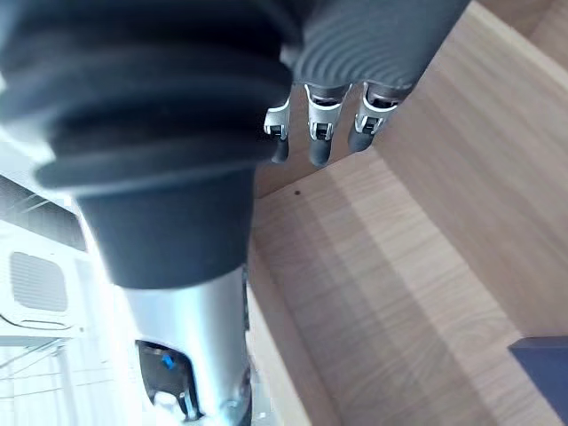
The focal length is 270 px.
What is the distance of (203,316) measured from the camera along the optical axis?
86 mm

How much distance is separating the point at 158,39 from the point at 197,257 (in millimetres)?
52

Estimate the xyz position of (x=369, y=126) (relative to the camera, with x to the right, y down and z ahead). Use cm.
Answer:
(5.4, -5.5, 15.3)

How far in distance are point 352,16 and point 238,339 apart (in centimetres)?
10.6

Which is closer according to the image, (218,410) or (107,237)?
(107,237)

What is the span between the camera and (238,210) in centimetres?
7.7

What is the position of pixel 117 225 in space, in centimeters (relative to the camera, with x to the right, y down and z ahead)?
(-3.9, 0.1, 6.6)

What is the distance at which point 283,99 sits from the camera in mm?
69

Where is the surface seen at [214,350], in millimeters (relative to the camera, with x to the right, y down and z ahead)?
(-21, 43, 92)

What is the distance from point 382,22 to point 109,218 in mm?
86

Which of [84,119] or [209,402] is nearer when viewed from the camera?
[84,119]

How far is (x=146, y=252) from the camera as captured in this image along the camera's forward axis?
0.240 ft

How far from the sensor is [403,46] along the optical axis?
7.9cm

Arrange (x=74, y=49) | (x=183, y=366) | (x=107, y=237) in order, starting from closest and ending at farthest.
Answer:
(x=74, y=49), (x=107, y=237), (x=183, y=366)

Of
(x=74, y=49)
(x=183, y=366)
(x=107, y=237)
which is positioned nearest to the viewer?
(x=74, y=49)

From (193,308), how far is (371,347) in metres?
0.414

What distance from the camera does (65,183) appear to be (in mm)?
53

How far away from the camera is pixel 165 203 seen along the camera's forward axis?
69 mm

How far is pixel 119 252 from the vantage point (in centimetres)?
7.2

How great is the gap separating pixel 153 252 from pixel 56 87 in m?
0.042

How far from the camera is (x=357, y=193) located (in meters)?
0.519

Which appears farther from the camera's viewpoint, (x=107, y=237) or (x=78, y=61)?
(x=107, y=237)

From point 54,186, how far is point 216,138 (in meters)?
0.036
